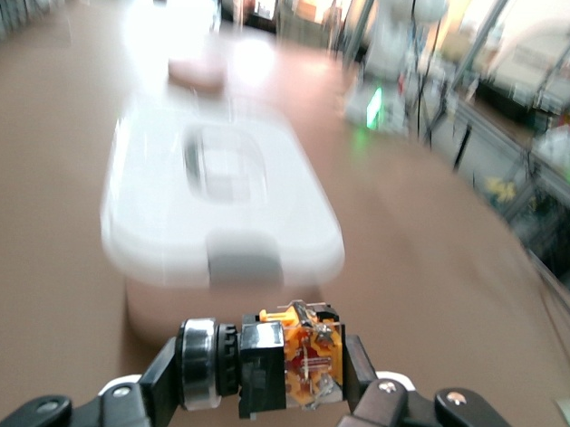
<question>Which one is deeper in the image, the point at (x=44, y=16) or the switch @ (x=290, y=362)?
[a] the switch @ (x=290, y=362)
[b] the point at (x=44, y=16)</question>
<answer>b</answer>
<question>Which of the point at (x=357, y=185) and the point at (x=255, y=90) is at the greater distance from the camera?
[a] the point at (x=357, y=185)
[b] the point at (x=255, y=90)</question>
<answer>b</answer>
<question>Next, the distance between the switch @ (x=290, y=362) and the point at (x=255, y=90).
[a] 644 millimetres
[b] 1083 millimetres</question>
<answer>b</answer>
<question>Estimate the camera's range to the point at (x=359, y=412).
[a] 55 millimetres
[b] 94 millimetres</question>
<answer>b</answer>
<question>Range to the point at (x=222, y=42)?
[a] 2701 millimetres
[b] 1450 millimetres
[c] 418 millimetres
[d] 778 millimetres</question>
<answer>b</answer>
